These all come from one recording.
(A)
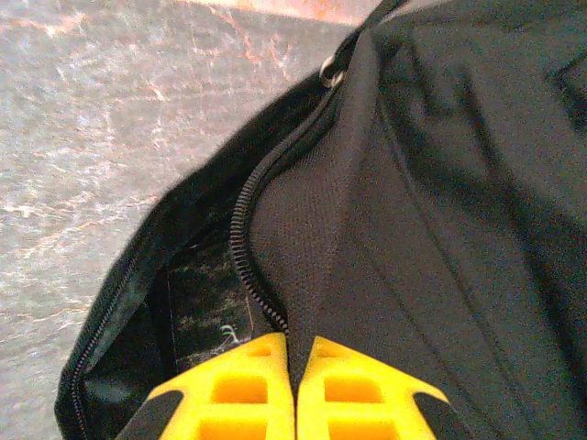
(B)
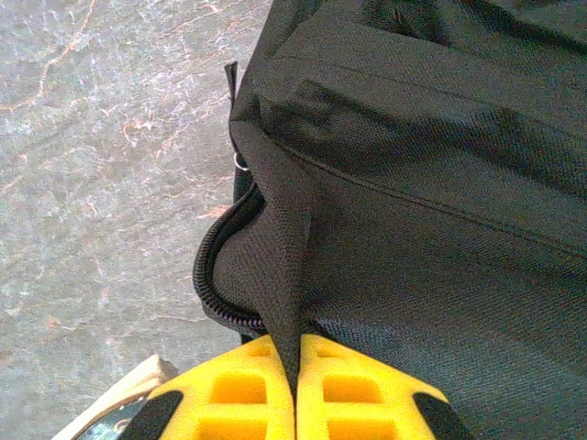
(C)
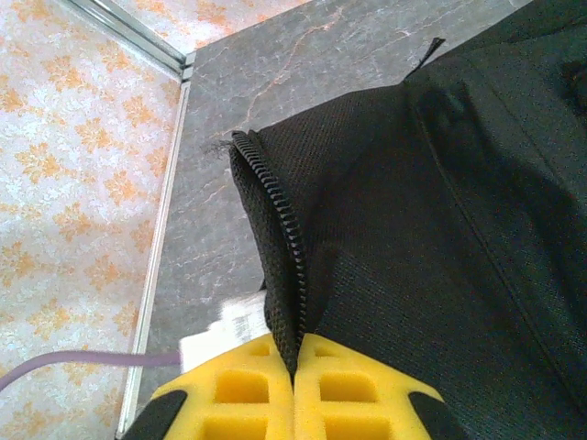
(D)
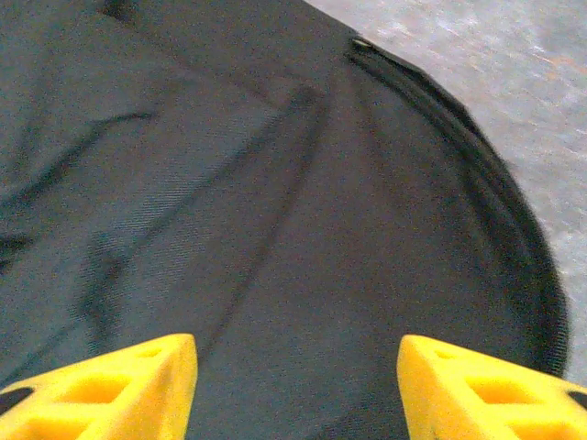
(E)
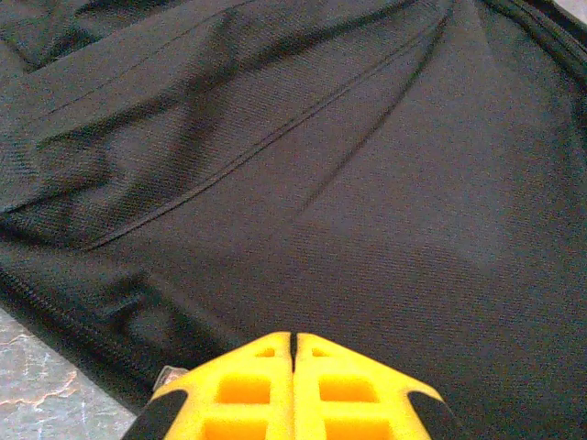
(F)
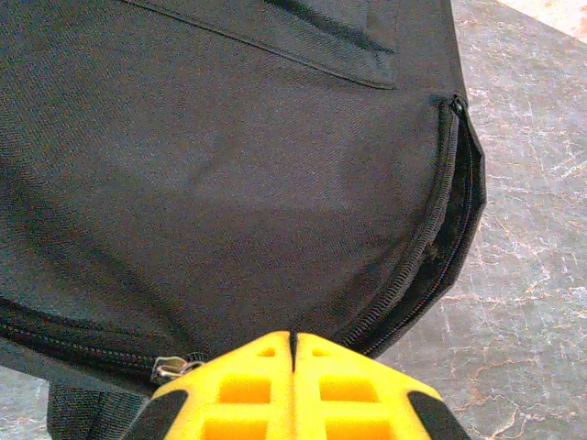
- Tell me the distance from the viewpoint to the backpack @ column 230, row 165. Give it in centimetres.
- 18.4 cm.
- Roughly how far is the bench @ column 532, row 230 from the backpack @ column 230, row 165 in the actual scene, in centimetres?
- 30.6 cm.
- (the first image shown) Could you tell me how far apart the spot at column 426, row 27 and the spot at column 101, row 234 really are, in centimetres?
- 27.3 cm.
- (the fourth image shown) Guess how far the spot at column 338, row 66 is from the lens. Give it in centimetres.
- 23.0 cm.
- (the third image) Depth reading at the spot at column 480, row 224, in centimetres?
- 22.6 cm.
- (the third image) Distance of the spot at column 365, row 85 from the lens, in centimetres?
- 41.6 cm.
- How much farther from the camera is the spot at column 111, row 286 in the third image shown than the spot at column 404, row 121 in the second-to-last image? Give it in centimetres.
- 39.9 cm.
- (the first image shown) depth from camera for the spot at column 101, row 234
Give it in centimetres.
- 26.9 cm.
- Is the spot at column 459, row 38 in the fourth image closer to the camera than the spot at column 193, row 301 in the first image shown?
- No.
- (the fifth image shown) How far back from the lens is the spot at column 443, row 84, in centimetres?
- 19.3 cm.
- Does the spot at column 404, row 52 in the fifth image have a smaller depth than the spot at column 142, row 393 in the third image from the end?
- No.
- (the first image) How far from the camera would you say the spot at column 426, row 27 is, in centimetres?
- 23.3 cm.
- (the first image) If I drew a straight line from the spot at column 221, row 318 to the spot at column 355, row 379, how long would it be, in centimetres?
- 19.7 cm.
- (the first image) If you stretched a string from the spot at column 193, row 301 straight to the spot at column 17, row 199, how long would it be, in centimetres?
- 16.0 cm.
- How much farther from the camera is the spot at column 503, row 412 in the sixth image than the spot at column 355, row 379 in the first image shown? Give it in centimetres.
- 18.6 cm.
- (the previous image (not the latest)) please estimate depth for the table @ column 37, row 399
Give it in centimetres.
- 20.7 cm.
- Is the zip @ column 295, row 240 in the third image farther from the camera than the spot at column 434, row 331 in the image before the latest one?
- No.
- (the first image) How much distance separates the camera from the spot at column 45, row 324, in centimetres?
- 25.1 cm.
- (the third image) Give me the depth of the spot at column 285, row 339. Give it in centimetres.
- 7.6 cm.
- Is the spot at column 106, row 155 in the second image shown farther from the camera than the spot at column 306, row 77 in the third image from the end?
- Yes.
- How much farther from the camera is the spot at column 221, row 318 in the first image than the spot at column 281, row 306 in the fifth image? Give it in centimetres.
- 9.7 cm.
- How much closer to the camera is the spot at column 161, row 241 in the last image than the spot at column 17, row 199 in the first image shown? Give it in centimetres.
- 11.0 cm.
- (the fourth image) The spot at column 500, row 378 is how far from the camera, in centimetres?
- 7.1 cm.
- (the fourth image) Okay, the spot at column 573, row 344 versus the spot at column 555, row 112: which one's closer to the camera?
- The spot at column 573, row 344.
